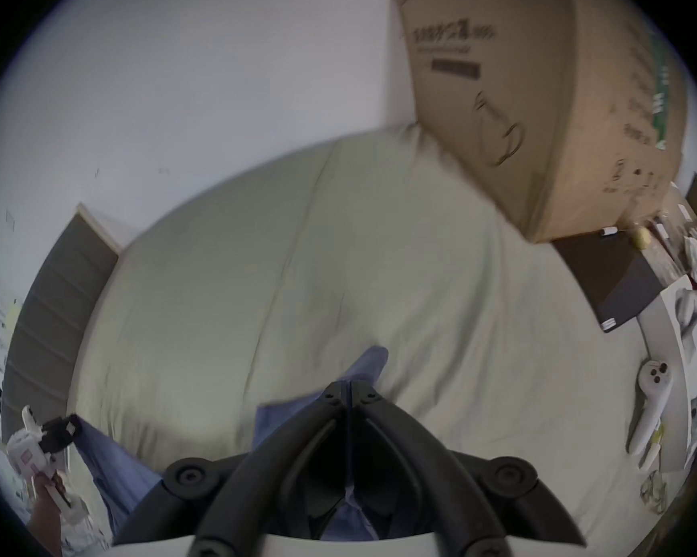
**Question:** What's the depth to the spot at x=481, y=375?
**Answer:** 19.8 cm

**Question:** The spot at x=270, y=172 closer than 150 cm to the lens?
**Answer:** yes

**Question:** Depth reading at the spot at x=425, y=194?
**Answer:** 38.6 cm

